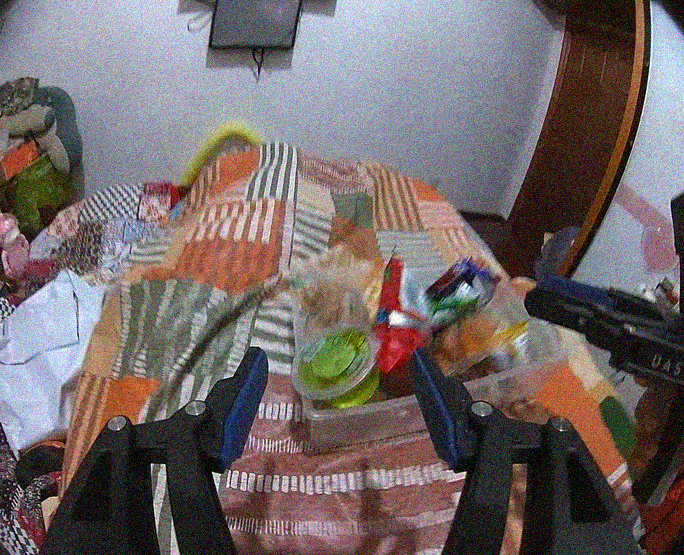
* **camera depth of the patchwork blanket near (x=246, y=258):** 0.424 m
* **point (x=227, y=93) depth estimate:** 1.095 m
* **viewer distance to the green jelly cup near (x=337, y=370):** 0.162 m
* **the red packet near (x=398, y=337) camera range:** 0.171 m
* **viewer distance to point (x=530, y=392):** 0.250 m
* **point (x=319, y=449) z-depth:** 0.202 m
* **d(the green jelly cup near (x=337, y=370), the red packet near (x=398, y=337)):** 0.042 m
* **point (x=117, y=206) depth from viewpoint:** 0.667 m
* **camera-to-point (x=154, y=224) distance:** 0.726 m
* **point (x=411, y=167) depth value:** 1.690 m
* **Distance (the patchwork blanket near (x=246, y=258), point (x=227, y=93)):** 1.164 m
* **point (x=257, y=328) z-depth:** 0.289 m
